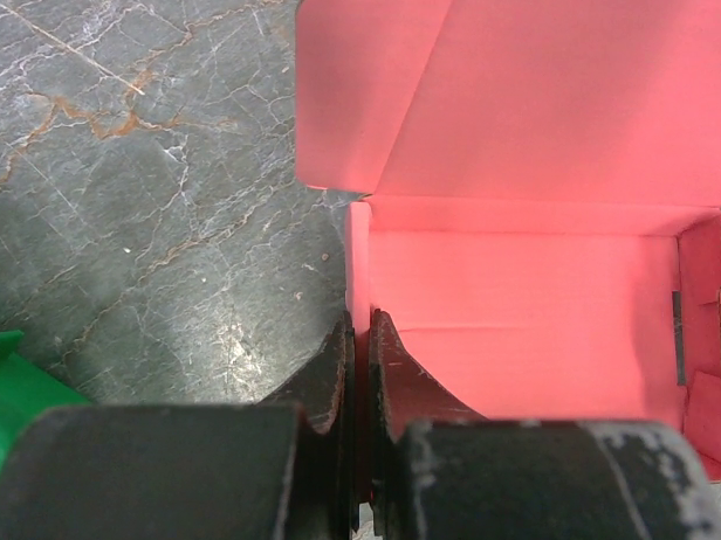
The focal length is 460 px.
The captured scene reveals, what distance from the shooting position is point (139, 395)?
0.16m

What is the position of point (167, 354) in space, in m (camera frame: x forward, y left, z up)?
(0.164, 0.068, -0.030)

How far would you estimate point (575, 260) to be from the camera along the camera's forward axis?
161mm

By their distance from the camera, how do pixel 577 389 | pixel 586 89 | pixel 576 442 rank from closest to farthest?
pixel 576 442 → pixel 586 89 → pixel 577 389

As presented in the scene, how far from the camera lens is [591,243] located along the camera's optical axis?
162 mm

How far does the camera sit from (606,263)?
0.532 ft

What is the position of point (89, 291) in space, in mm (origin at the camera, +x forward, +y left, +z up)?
(164, 96, -8)

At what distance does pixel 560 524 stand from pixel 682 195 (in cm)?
14.2

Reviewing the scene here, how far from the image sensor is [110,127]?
0.17m

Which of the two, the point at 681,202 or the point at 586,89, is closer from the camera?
the point at 586,89

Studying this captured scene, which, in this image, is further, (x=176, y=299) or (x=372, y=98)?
(x=176, y=299)

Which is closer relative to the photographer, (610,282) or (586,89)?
(586,89)

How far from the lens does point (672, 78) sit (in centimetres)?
8.4

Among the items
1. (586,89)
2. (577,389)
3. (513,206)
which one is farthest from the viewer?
(577,389)

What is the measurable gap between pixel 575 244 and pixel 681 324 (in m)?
0.05

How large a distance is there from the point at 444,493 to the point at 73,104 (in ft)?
0.62

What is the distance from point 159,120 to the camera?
0.17 m

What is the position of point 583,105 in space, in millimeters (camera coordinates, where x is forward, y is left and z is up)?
(91, -45, 33)

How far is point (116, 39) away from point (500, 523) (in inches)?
7.76

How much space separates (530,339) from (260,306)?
96 millimetres

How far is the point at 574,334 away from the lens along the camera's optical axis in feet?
0.52

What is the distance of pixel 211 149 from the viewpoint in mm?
167

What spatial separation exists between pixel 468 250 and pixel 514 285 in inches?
0.80
